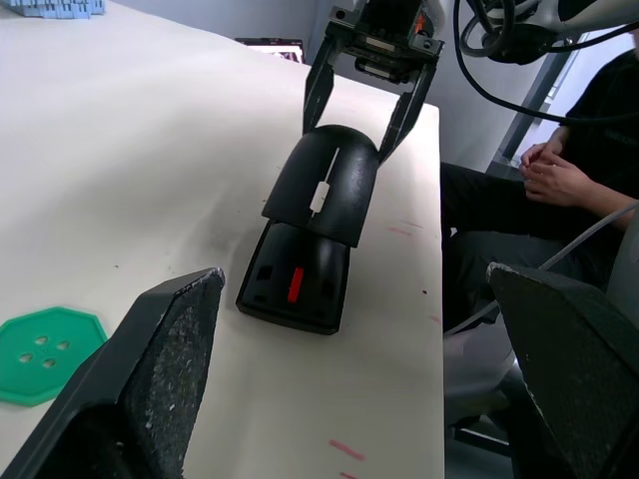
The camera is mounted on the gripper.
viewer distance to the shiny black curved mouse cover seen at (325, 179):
225 millimetres
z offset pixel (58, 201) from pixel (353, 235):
37 millimetres
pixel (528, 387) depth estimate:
84 millimetres
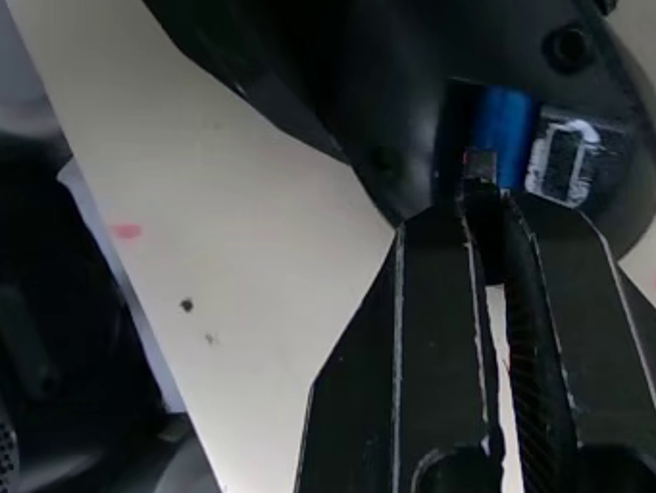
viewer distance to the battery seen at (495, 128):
130 millimetres
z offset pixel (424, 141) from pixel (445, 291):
63 millimetres
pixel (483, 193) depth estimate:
97 millimetres
